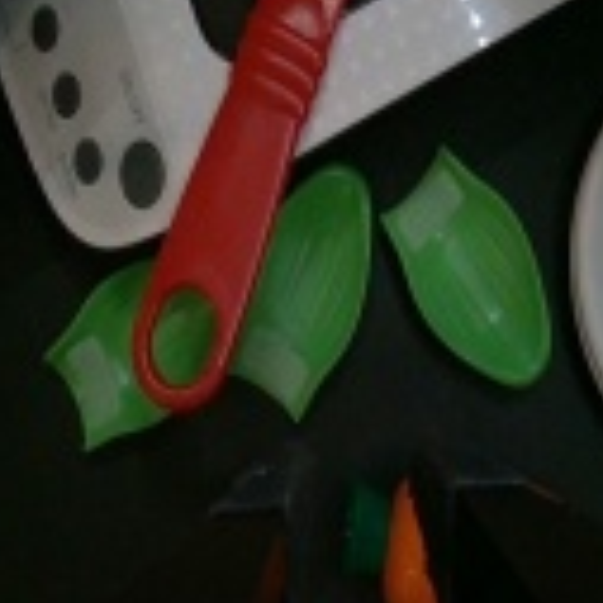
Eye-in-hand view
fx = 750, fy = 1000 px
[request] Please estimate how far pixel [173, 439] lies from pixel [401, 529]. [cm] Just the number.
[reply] 7.0
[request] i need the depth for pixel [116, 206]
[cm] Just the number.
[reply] 20.1
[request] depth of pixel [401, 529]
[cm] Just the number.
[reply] 19.3
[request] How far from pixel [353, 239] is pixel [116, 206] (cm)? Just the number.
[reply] 6.7
